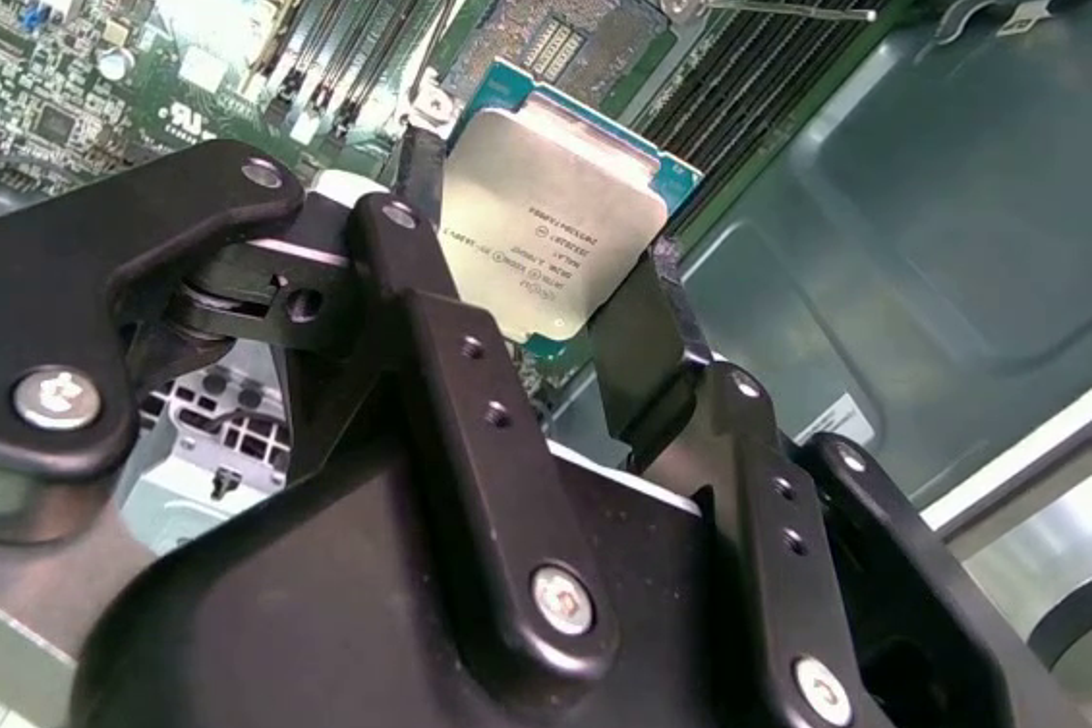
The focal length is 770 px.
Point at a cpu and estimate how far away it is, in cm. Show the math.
Position in the image: (561, 223)
Edges: (443, 160), (629, 268)
Size in the image = √((629 − 443)² + (268 − 160)²) = 215 px
Physical size ≈ 4.2 cm
Distance = focal length × physical size ÷ size in the image = 770 × 4.2 ÷ 215 = 15.0 cm
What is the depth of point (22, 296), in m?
0.069
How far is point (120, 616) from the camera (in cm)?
5.7
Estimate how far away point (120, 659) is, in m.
0.053
